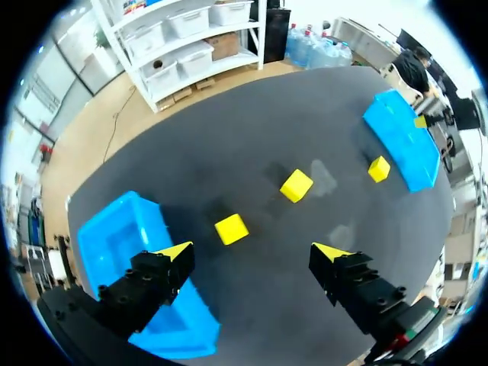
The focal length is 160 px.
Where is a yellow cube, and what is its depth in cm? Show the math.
Position in the image: (299, 183)
Endpoints: (288, 179), (305, 193)
Size in the image = sqrt((305 - 288)^2 + (193 - 179)^2) = 22 px
Physical size: about 3.0 cm
Depth = focal length * physical size / size in the image = 160 * 3.0 / 22 = 21.8 cm
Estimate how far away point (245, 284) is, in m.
0.197
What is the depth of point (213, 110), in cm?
27.8
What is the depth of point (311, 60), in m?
1.165
